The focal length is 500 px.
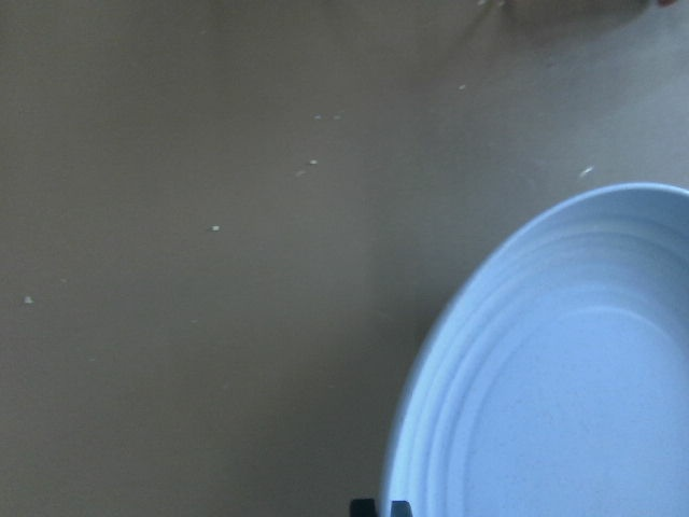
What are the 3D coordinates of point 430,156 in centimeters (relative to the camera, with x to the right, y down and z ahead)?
(3.8, -4.7, 22.6)

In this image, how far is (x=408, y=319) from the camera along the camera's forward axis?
8.68 inches

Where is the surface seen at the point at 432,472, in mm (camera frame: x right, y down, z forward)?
(30, 73, 173)

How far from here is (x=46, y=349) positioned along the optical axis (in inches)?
7.49

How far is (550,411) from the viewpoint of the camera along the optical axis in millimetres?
193

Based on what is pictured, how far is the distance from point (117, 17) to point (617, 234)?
215 millimetres

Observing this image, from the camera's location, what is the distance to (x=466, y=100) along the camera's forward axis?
23.0cm

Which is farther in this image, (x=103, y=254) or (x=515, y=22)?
(x=515, y=22)

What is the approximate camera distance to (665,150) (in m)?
0.253

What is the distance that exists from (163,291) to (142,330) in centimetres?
1.7

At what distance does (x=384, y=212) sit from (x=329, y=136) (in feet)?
0.133

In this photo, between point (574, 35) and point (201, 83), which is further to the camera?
point (574, 35)

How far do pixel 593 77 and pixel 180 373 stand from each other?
0.236 m

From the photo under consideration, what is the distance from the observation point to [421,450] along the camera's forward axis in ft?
0.558

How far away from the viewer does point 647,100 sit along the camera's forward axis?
25.1 centimetres

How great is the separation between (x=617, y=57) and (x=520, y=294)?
14.8 centimetres

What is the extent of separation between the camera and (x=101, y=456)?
193mm

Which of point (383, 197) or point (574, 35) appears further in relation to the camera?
point (574, 35)

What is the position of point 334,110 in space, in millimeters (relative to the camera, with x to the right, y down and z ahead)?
(-5, -65, 217)

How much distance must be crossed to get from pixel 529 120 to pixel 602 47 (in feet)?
0.186

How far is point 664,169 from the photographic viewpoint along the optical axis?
25.3 centimetres
